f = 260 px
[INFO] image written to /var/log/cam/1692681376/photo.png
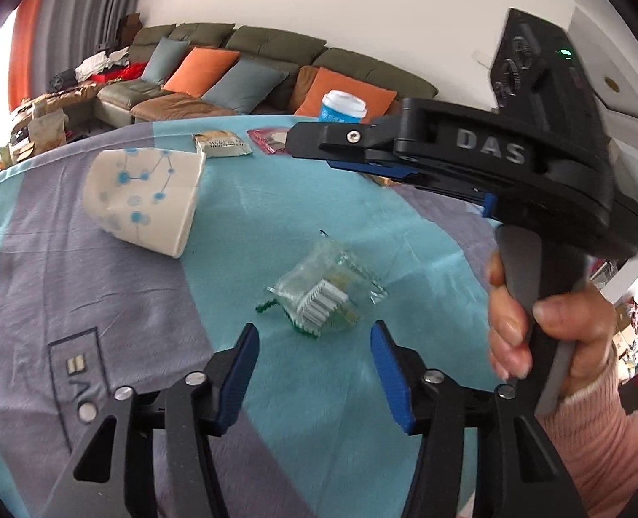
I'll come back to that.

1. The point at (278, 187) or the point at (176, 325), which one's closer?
point at (176, 325)
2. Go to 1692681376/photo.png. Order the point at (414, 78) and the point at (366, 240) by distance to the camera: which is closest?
point at (366, 240)
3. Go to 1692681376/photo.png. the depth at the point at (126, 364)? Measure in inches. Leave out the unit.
3.5
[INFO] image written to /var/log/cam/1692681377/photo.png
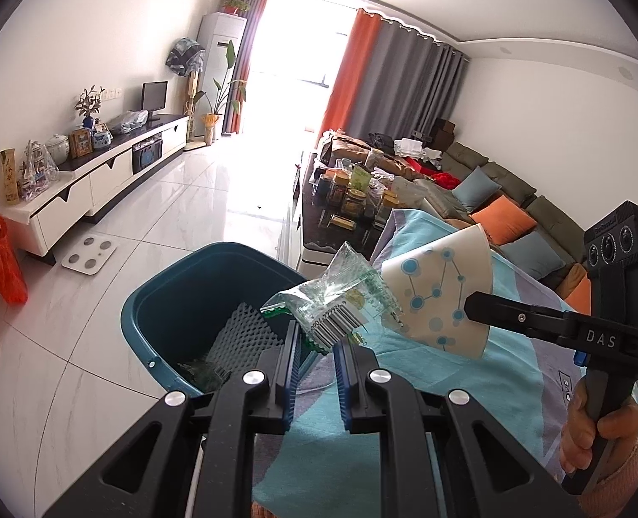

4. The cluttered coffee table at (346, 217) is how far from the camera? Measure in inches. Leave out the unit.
39.8
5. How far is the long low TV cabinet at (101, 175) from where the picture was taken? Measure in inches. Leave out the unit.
40.7
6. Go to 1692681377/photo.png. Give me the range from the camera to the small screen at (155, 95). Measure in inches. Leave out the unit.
62.3
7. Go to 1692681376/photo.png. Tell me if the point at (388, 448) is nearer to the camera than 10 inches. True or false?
true
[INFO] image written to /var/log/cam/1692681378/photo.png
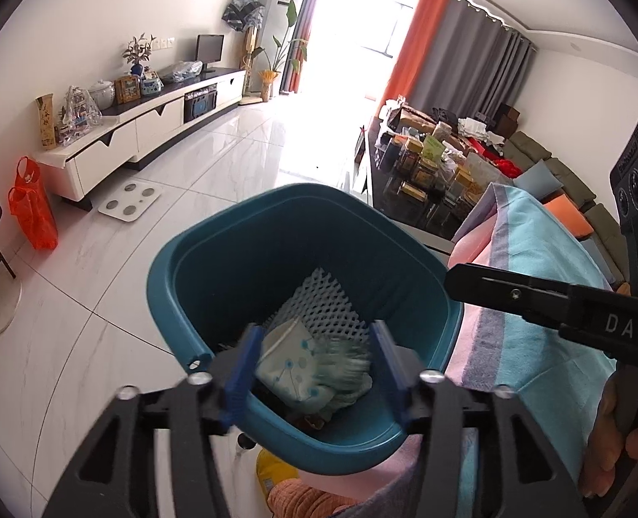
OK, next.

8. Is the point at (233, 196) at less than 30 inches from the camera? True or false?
false
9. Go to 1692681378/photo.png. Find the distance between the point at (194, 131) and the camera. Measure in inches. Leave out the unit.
61.9
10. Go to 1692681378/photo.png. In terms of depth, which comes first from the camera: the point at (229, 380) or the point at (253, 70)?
point at (229, 380)
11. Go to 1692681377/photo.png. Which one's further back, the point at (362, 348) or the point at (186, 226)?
point at (186, 226)
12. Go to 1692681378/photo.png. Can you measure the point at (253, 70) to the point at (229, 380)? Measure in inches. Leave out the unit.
116.1
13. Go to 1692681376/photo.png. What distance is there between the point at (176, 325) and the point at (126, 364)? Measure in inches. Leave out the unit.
1.4
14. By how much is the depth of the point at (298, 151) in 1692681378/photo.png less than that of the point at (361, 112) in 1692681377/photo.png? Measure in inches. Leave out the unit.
44.8
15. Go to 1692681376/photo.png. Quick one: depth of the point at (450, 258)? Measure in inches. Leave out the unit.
9.6
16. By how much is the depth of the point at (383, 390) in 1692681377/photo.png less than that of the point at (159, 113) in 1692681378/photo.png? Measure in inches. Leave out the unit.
41.2
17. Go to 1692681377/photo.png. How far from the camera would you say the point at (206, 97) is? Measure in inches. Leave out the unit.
86.9
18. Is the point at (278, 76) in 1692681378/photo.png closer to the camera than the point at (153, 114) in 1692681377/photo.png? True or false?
false
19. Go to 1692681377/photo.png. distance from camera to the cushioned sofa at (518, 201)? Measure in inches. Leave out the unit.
58.0
